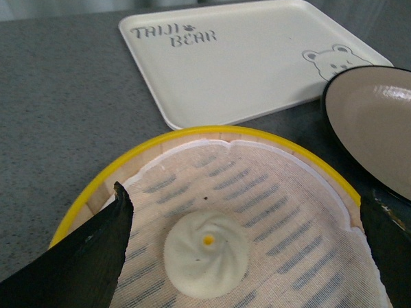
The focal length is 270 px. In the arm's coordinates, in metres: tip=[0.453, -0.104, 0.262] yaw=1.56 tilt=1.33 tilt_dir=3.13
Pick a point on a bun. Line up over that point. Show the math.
Bun: at (206, 253)
Spot straight below the gripper: (225, 295)
Gap right in the picture ≈ -0.013 m
Gap up in the picture ≈ 0.020 m
Picture right, in the arm's axes = (cos(yaw), sin(yaw)) = (cos(1.56), sin(1.56)) = (0.011, 1.000)
Picture up, in the arm's axes = (-sin(yaw), cos(yaw)) = (-1.000, 0.011)
Move = gap right * picture right + gap up * picture up = -0.013 * (0.011, 1.000) + 0.020 * (-1.000, 0.011) = (-0.020, -0.013) m
Target = tip + move = (0.453, -0.104) + (-0.020, -0.013) = (0.433, -0.117) m
Length of the move = sqrt((-0.020)^2 + (-0.013)^2) = 0.024 m
Lined up before moving (within 0.02 m)? 0.024 >= 0.02, so no
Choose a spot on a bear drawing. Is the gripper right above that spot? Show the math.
Bear drawing: at (337, 60)
Spot straight below the gripper: (225, 295)
Gap right in the picture ≈ 0.185 m
Gap up in the picture ≈ 0.362 m
Picture right, in the arm's axes = (cos(yaw), sin(yaw)) = (cos(1.56), sin(1.56)) = (0.011, 1.000)
Picture up, in the arm's axes = (-sin(yaw), cos(yaw)) = (-1.000, 0.011)
Move = gap right * picture right + gap up * picture up = 0.185 * (0.011, 1.000) + 0.362 * (-1.000, 0.011) = (-0.360, 0.189) m
Target = tip + move = (0.453, -0.104) + (-0.360, 0.189) = (0.093, 0.085) m
Length of the move = sqrt((-0.360)^2 + 0.189^2) = 0.407 m
Lined up (within 0.02 m)? 0.407 >= 0.02, so no
